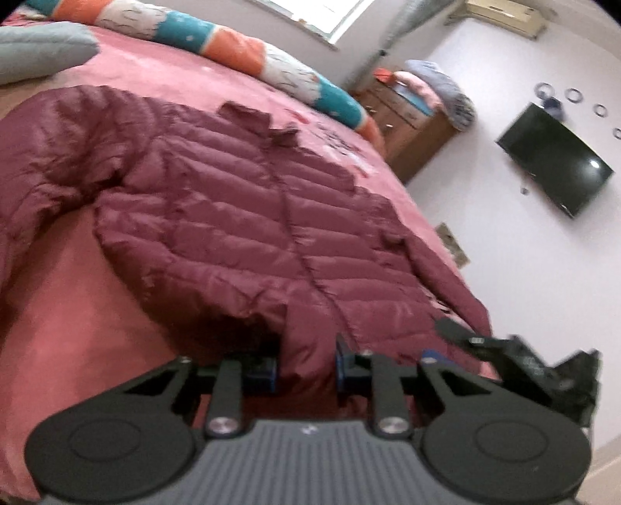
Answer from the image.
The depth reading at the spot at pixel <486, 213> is 5 feet.
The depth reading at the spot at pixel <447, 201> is 6 feet.
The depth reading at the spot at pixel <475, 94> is 5 feet.
